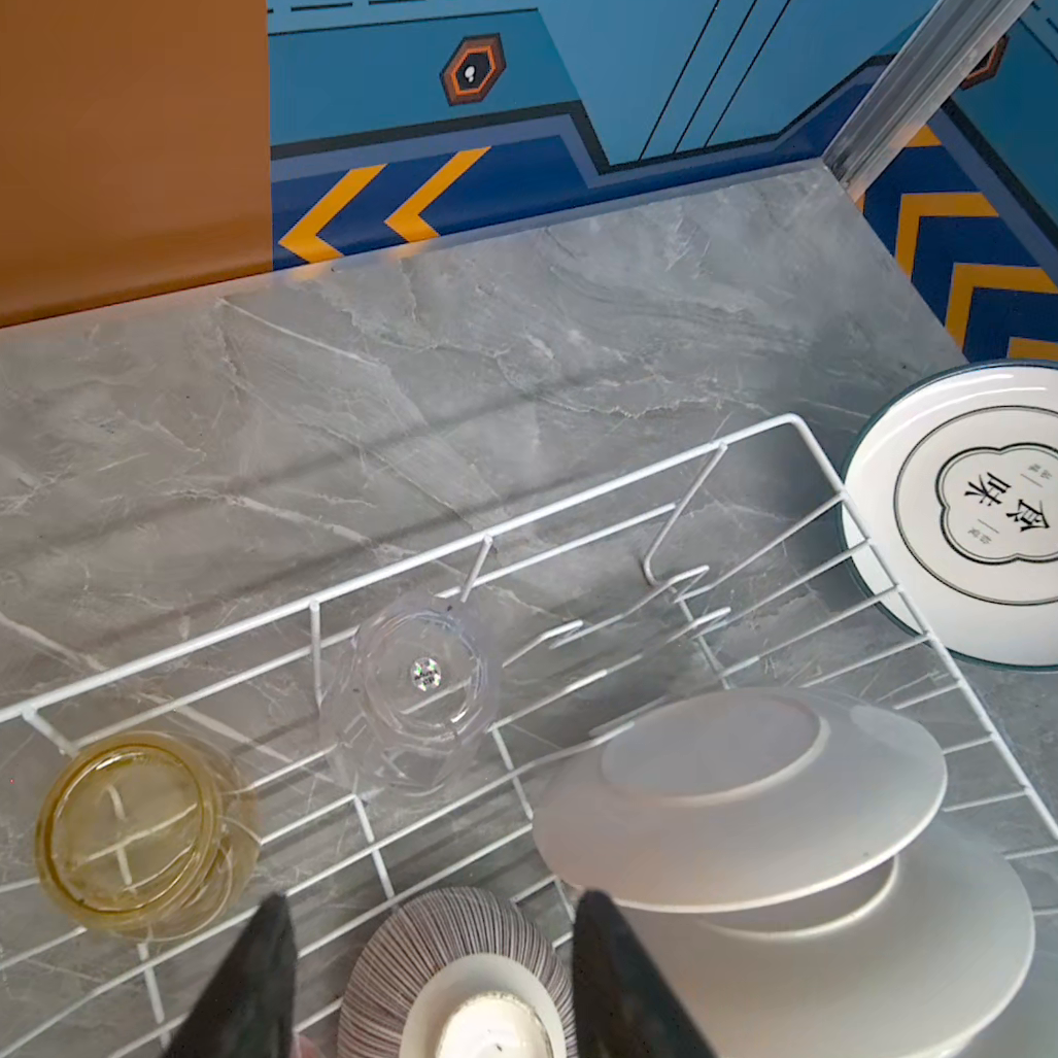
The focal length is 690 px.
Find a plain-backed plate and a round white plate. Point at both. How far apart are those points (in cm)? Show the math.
Plain-backed plate: at (753, 793), depth: about 27.7 cm
Round white plate: at (1014, 458), depth: about 44.0 cm
Offset across the image: about 28.0 cm
Depth offset = 44.0 - 27.7 = 16.3 cm
Distance = sqrt(offset across the image^2 + depth offset^2) = sqrt(28.0^2 + 16.3^2) = 32.4 cm
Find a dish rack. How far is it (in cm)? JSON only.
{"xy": [657, 587], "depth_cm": 45.3}
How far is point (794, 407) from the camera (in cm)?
54.1
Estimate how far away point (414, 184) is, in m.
0.50
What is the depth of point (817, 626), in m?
0.47
